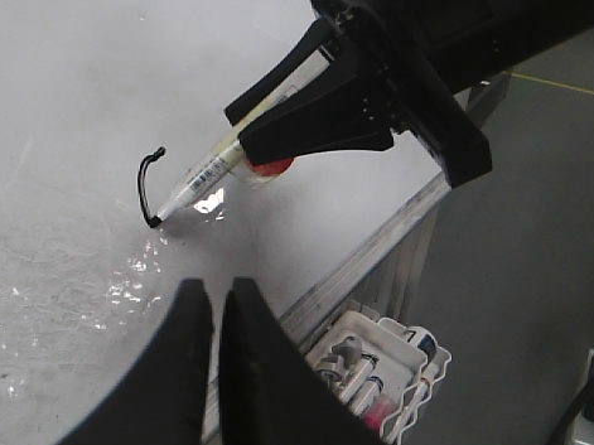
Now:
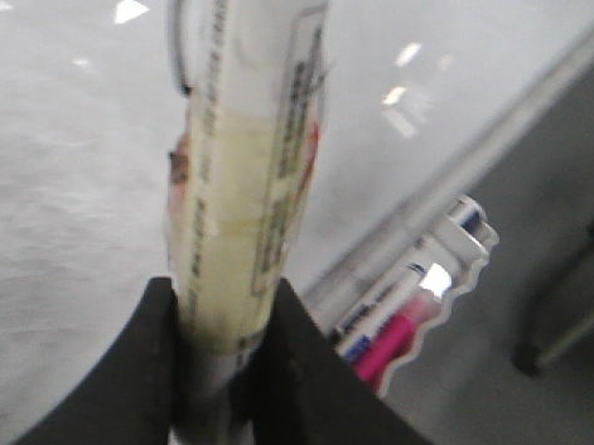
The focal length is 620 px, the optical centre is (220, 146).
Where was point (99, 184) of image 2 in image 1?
[102, 278]
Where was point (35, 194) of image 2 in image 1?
[68, 284]
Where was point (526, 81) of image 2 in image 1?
[390, 203]
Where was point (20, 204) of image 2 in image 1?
[61, 290]
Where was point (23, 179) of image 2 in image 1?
[60, 276]
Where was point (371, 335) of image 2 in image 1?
hidden
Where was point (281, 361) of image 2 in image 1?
on the gripper
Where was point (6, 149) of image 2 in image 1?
[50, 259]
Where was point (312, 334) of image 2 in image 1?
on the gripper
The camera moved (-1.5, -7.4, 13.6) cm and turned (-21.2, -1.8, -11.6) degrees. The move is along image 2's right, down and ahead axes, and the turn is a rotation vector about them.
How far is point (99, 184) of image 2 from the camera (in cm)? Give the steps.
In image 1: (102, 278)
Lens distortion: small
Without the rotation = (102, 278) rotated by (21.2, 1.8, 11.6) degrees = (122, 23)
Disparity in y = 23 − 184 = -161 px
Pixels from centre = 23 − 146 = -123 px
Depth = (focal length × move down − pixels from centre × move ahead) / disparity = (620 × (-7.4) − (-123) × 13.6) / (-161) = (-4588 − (-1672.8)) / (-161) = -2915.2 / (-161) = 18.1 cm
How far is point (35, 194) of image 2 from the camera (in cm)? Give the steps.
In image 1: (68, 284)
Lens distortion: small
Without the rotation = (68, 284) rotated by (21.2, 1.8, 11.6) degrees = (88, 22)
Disparity in y = 22 − 194 = -172 px
Pixels from centre = 22 − 146 = -124 px
Depth = (focal length × move down − pixels from centre × move ahead) / disparity = (620 × (-7.4) − (-124) × 13.6) / (-172) = (-4588 − (-1686.4)) / (-172) = -2901.6 / (-172) = 16.9 cm
